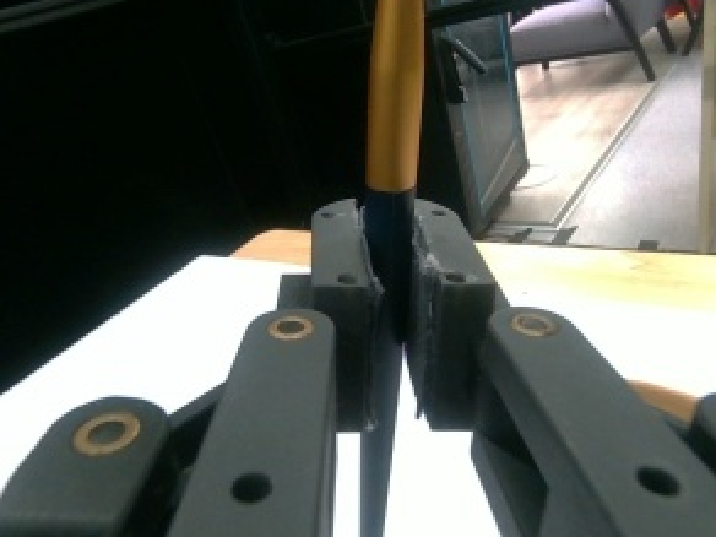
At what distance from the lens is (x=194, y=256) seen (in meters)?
1.42

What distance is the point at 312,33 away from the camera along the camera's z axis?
1.33m

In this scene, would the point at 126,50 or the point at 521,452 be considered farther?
the point at 126,50

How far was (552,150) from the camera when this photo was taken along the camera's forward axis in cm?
240.4

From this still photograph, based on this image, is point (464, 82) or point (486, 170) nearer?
point (464, 82)

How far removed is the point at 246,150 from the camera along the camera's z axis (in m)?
1.50

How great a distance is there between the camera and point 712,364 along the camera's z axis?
0.30 metres

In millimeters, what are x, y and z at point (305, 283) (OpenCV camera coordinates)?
(-10, 3, 98)

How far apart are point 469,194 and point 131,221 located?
958 mm

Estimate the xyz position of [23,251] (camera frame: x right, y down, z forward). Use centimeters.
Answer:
(-69.0, -3.5, 106.9)

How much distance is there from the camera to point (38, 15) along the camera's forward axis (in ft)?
3.44

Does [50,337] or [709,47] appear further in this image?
[709,47]

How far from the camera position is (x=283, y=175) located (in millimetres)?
1524

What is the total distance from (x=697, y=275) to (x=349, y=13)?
1084 millimetres

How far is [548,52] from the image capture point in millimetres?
3004

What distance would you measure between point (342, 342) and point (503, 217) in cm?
199.6

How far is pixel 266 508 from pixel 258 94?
146.3cm

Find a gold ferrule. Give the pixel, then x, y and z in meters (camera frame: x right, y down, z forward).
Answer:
(396, 79), at (0.006, -0.033, 0.092)
